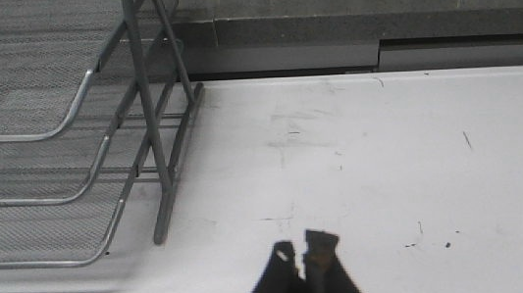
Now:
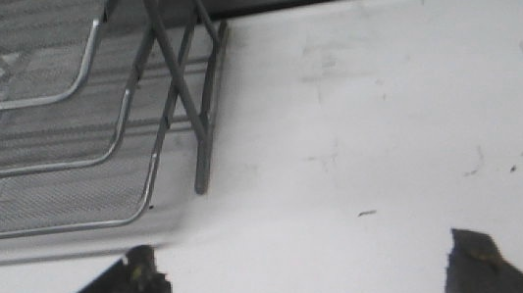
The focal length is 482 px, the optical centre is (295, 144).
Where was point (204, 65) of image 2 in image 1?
[178, 121]
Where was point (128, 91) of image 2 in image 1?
[107, 137]
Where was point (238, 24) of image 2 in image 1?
[214, 87]
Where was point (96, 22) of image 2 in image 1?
[90, 71]
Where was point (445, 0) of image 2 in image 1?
[402, 87]
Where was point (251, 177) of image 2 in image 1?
[210, 231]
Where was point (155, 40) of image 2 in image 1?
[138, 93]
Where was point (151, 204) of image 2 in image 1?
[109, 249]
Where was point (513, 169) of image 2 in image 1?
[448, 245]
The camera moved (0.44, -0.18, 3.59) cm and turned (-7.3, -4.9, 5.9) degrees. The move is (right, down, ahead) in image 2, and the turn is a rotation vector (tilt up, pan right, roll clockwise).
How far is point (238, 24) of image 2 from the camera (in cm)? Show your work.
Same point in image 1: (214, 87)
Lens distortion: small
Corrected for the turn = (214, 87) rotated by (7.3, 4.9, -5.9) degrees = (246, 31)
Parallax in x = 246 − 238 = 8 px, too small to triangulate
Depth ≈ 63.1 cm
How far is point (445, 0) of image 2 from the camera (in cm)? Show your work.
Same point in image 1: (402, 87)
Lens distortion: small
Corrected for the turn = (402, 87) rotated by (7.3, 4.9, -5.9) degrees = (439, 8)
Parallax in y = 8 − 0 = 8 px, too small to triangulate
Depth ≈ 59.0 cm
